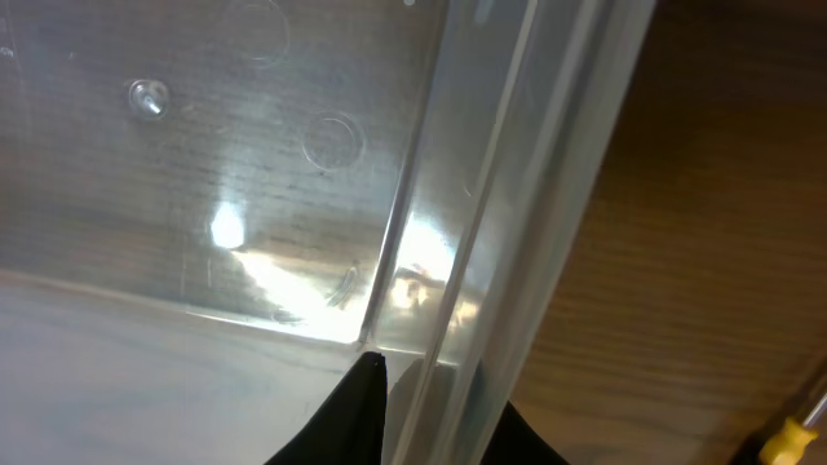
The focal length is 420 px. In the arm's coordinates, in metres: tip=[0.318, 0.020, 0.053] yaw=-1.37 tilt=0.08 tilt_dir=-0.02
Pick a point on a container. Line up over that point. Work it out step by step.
Container: at (300, 169)
Where the gripper would land: (407, 260)
Error right in the picture ≈ -0.038 m
Error up in the picture ≈ 0.035 m
Picture right, in the arm's axes = (cos(yaw), sin(yaw)) = (cos(-1.37), sin(-1.37)) = (0.199, -0.980)
Picture up, in the arm's axes = (-sin(yaw), cos(yaw)) = (0.980, 0.199)
Move = error right × picture right + error up × picture up = -0.038 × (0.199, -0.980) + 0.035 × (0.980, 0.199) = (0.027, 0.044) m
Goal = tip + move = (0.318, 0.020) + (0.027, 0.044) = (0.345, 0.064) m
Length of the move = √(0.027² + 0.044²) = 0.052 m
Lined up to begin with (within 0.02 m)? 0.052 ≥ 0.02, so no
